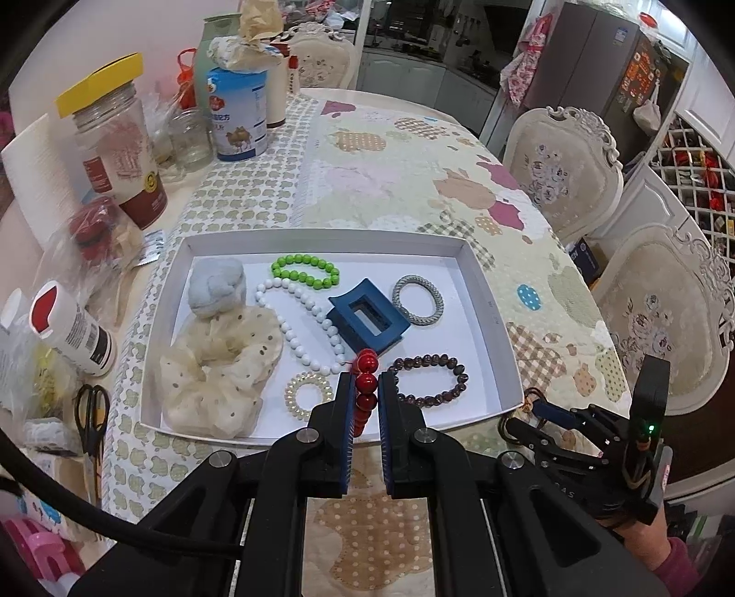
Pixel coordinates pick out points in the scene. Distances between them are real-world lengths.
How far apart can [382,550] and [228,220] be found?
40.5cm

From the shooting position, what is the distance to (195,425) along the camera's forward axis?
169mm

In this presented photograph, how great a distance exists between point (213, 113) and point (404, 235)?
1.227ft

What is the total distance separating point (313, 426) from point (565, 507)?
0.264ft

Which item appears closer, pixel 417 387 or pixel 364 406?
pixel 364 406

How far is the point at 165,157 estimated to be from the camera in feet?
1.180

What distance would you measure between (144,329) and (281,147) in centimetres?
38.9

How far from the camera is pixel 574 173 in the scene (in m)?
0.602

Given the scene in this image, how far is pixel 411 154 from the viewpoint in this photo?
493 mm

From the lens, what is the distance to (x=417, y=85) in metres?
2.384

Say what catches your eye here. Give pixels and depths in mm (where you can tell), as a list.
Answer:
- red bead bracelet (366, 384)
- bottle (69, 329)
- brown bead bracelet (432, 380)
- white tray (494, 317): 279 mm
- green bead bracelet (306, 272)
- clear coil tie (307, 396)

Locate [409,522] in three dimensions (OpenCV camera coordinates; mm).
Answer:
(35, 179, 186)

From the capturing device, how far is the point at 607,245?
3.921 ft

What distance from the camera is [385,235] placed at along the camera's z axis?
0.313 m

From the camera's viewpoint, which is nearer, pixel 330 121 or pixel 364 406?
pixel 364 406

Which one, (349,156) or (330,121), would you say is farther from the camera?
(330,121)

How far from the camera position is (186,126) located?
0.328m

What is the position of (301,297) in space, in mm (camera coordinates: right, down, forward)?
(-66, -11, 278)
